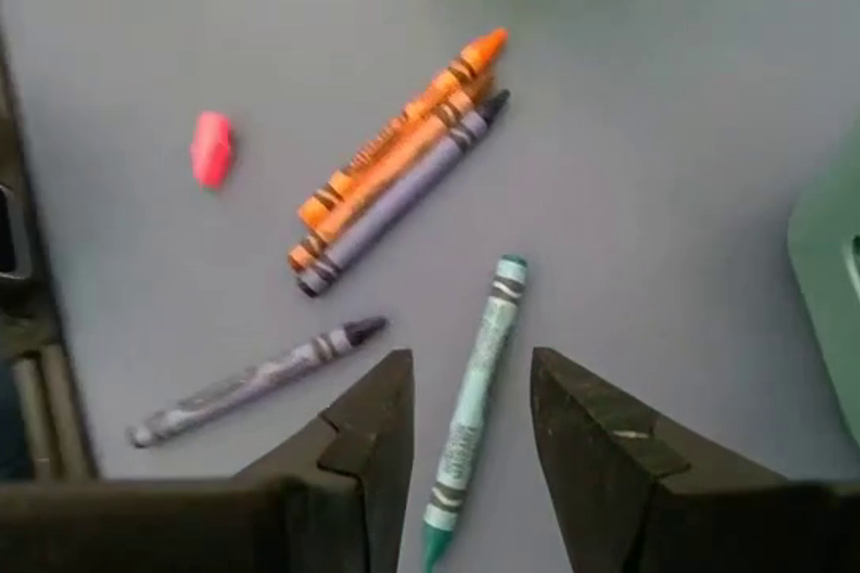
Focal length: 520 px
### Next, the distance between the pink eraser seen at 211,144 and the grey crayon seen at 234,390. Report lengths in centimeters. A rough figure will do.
Close to 9 centimeters.

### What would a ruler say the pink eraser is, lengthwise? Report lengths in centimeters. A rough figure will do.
Probably 3 centimeters.

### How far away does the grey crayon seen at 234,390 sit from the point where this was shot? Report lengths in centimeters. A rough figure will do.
Roughly 17 centimeters from the viewpoint.

